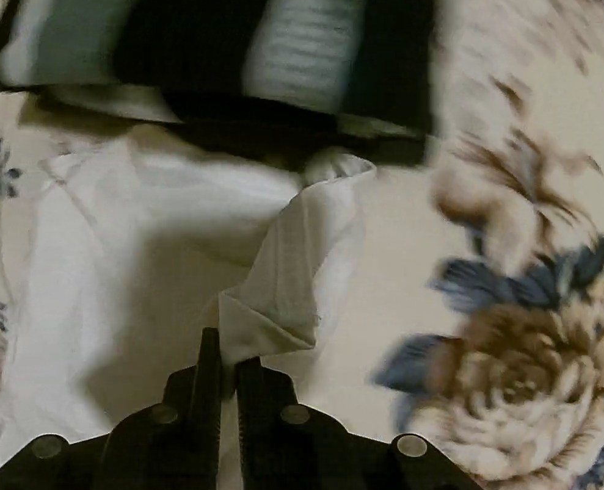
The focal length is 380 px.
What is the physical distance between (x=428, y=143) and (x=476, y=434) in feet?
0.70

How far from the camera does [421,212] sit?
0.24 metres

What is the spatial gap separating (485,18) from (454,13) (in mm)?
29

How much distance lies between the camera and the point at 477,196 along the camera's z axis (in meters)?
0.24

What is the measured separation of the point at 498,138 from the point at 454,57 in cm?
6.8

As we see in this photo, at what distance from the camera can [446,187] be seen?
0.24 meters

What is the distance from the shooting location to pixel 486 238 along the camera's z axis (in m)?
0.24

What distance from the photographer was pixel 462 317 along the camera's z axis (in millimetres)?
241

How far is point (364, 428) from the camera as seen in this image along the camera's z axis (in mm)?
246

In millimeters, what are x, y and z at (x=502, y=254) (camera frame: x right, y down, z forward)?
(144, 7, 239)

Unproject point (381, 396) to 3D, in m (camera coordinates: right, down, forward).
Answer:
(0.059, 0.105, 0.245)

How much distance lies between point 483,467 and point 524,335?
107mm

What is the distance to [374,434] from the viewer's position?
0.802 ft

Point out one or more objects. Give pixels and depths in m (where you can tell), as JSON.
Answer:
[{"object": "floral bedsheet", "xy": [523, 377], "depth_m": 0.234}, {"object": "white garment", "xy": [280, 309]}]

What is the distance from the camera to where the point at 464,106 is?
0.792 feet
